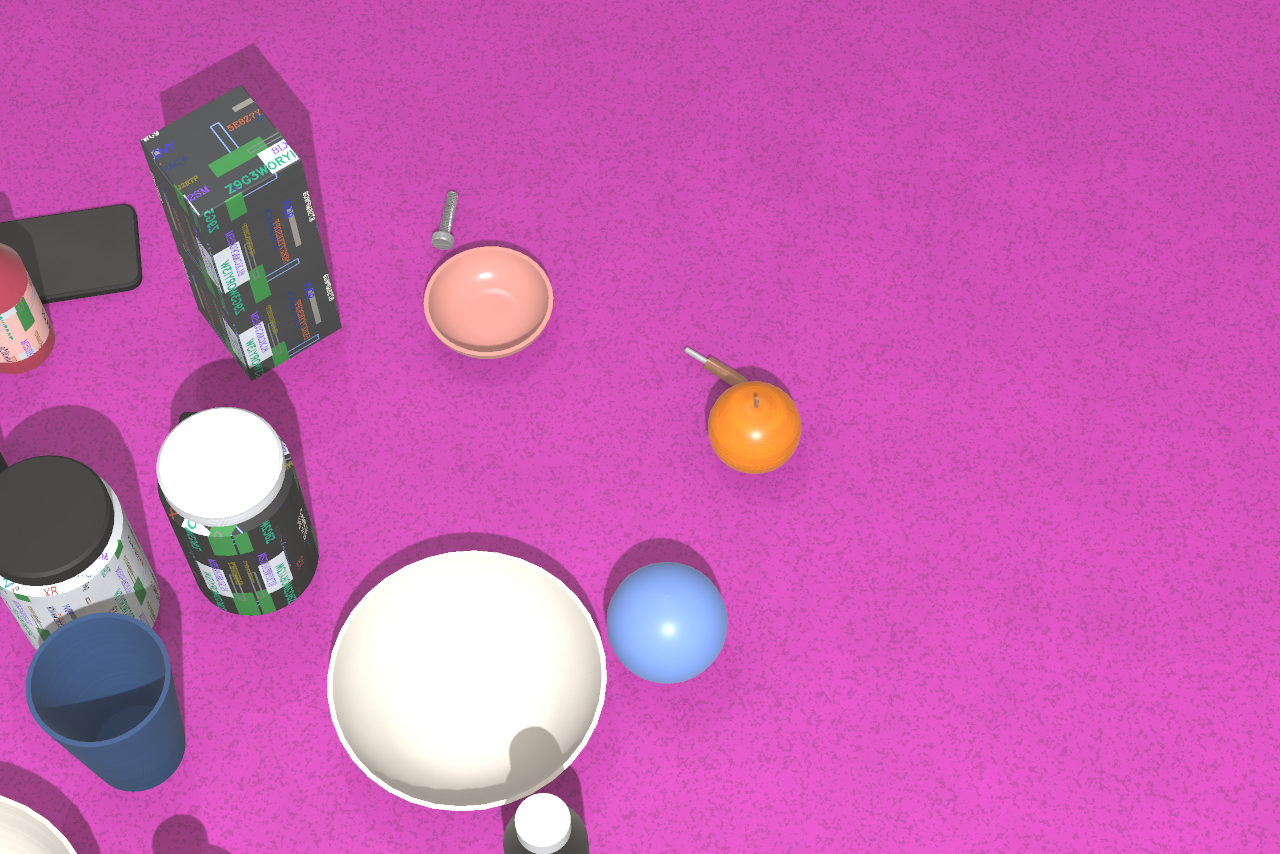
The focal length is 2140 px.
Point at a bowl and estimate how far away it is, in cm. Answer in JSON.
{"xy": [467, 680], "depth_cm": 131.2}
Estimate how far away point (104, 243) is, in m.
1.464
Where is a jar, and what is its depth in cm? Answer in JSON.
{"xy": [68, 548], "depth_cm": 121.4}
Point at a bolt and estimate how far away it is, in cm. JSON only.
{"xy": [444, 234], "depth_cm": 145.8}
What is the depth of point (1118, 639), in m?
1.328
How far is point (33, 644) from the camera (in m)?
1.310
